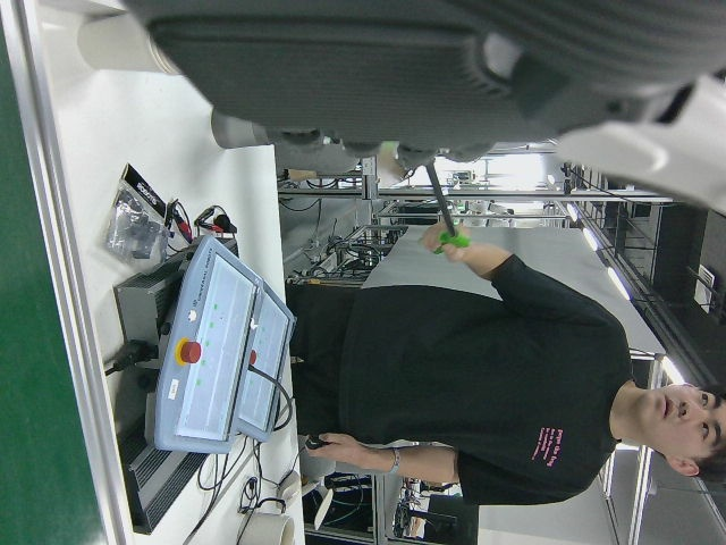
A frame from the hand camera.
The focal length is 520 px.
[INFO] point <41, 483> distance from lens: 27 centimetres.
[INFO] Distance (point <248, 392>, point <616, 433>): 79 centimetres.
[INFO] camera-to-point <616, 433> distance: 113 centimetres.
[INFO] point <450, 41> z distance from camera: 8 centimetres.
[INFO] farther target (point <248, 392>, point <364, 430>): Point <364, 430>.
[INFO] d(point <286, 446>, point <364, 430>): 19 centimetres.
